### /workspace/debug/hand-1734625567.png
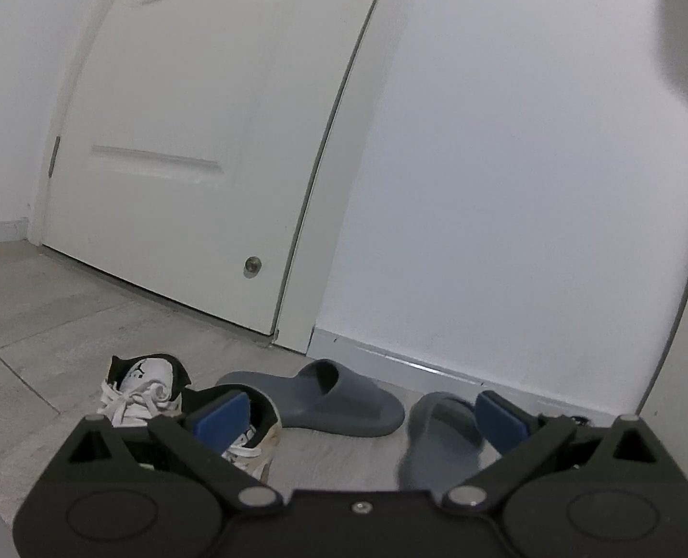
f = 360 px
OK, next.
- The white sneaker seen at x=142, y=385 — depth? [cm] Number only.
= 26.3
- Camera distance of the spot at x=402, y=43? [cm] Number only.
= 54.5
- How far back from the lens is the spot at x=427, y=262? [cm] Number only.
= 59.7
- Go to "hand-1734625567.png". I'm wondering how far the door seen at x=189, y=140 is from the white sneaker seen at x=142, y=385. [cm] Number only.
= 51.8
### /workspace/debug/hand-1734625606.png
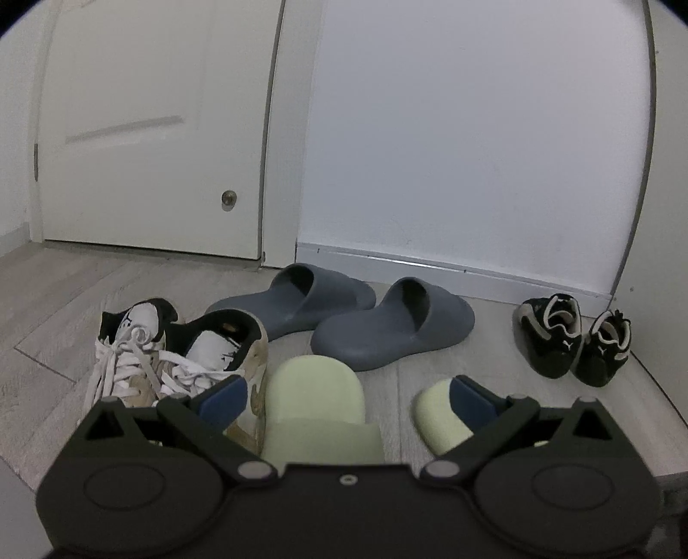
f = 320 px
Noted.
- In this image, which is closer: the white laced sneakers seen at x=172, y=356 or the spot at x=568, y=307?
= white laced sneakers seen at x=172, y=356
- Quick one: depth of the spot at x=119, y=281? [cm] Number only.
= 48.7
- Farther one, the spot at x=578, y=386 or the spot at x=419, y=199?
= spot at x=419, y=199
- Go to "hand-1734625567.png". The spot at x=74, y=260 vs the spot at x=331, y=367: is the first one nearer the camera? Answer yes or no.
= No
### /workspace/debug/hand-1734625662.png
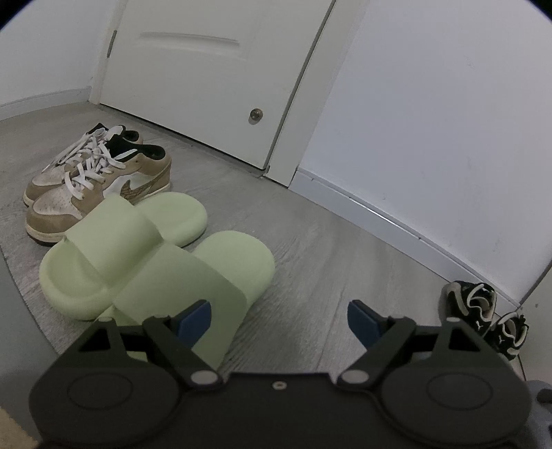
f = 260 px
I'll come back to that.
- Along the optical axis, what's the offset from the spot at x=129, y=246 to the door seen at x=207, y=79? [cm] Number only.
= 33.1
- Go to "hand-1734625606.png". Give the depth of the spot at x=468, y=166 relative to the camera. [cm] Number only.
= 51.1
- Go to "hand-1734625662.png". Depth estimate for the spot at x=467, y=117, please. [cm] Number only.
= 39.0
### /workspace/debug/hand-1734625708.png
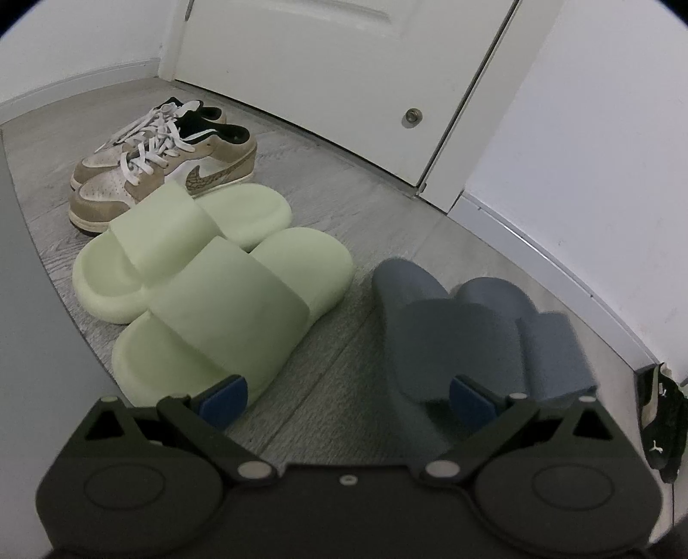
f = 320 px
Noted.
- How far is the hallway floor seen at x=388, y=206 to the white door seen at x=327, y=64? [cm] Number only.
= 31.5
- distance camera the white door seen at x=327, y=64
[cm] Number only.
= 50.1
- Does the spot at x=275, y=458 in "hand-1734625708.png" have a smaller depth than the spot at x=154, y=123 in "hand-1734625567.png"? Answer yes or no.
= Yes
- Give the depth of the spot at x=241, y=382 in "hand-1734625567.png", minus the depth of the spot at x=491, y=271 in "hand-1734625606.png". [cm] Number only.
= -15.3
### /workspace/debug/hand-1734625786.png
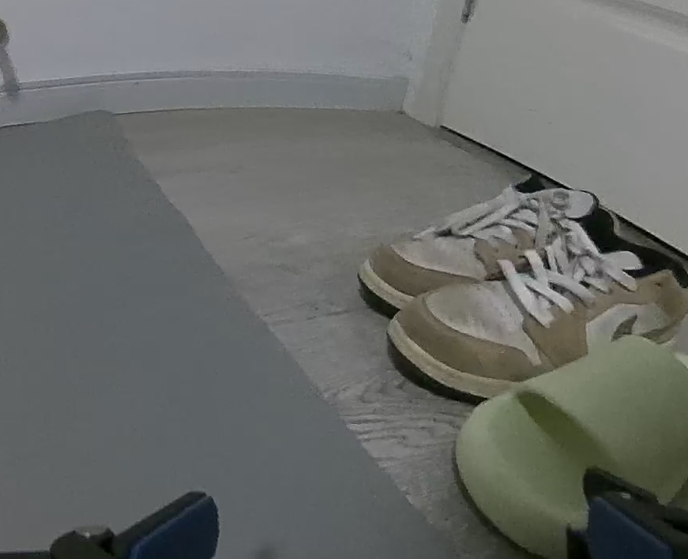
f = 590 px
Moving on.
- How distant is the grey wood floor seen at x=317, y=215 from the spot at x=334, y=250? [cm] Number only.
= 7.4
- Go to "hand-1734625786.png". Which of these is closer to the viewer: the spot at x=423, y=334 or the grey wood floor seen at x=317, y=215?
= spot at x=423, y=334
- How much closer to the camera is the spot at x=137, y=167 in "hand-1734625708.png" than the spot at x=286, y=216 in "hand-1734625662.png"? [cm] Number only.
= 22.2
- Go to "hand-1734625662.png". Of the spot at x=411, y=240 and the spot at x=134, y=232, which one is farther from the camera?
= spot at x=411, y=240
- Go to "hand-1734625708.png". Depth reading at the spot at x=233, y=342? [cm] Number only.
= 19.0
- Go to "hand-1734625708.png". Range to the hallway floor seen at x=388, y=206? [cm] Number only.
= 49.4
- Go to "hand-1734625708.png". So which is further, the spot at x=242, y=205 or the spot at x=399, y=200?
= spot at x=399, y=200
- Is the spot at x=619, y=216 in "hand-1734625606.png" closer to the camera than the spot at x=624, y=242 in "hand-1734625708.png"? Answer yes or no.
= No
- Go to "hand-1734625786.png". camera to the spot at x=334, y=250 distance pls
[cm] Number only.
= 49.7
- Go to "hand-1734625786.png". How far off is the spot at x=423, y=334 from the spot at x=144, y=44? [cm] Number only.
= 64.4
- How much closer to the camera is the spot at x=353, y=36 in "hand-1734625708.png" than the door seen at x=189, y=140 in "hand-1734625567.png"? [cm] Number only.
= 16.6
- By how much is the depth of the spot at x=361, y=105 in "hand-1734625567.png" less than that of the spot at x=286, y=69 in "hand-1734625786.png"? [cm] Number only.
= 33.0
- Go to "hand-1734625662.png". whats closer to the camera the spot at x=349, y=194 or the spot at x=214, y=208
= spot at x=214, y=208
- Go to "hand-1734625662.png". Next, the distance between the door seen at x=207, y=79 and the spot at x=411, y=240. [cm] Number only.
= 63.2
